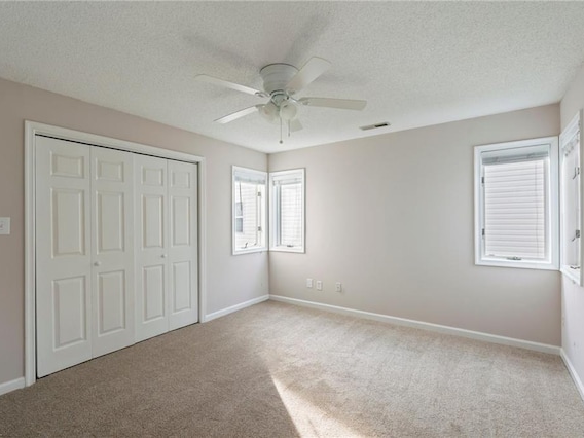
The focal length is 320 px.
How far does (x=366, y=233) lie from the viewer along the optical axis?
14.2 feet

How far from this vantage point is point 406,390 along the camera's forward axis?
2505 millimetres

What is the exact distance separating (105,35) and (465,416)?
11.2 ft

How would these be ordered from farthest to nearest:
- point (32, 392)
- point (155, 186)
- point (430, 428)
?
point (155, 186) > point (32, 392) > point (430, 428)

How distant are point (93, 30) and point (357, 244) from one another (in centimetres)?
359

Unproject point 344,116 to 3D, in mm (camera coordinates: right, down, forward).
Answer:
(582, -1121, 3473)

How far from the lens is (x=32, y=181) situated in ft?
8.74

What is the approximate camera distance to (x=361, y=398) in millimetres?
2399

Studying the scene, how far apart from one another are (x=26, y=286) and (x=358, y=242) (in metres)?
3.59

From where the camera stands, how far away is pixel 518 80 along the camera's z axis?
8.49ft

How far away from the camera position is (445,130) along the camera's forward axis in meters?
3.71

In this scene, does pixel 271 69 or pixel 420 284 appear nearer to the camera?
pixel 271 69

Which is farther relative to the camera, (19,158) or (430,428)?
(19,158)

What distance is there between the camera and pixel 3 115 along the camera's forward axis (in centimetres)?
251

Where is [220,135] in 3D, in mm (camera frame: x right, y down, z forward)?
(-936, -1099, 4167)

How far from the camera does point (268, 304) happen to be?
4.98 metres

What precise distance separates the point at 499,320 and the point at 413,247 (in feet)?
3.80

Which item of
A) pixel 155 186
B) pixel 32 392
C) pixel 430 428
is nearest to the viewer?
pixel 430 428

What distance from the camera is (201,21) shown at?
1802 millimetres

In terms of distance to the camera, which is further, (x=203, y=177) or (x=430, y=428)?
(x=203, y=177)

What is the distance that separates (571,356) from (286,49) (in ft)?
11.2

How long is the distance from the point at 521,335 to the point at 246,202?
12.6 feet

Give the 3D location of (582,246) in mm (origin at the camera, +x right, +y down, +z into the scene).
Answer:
(2117, 199, 2296)
